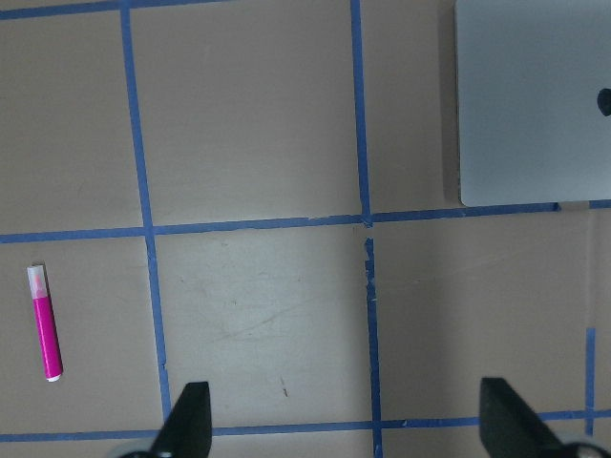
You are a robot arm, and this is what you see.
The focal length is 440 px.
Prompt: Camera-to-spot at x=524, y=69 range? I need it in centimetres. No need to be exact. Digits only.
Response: 45

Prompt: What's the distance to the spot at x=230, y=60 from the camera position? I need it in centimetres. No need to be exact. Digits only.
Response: 46

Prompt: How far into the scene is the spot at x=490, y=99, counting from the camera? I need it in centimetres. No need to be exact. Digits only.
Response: 46

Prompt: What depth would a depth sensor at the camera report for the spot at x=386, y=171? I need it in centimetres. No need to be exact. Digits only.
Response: 47

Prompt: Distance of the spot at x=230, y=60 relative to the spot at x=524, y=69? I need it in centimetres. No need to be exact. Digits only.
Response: 30

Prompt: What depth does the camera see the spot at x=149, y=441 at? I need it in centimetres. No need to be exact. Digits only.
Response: 52

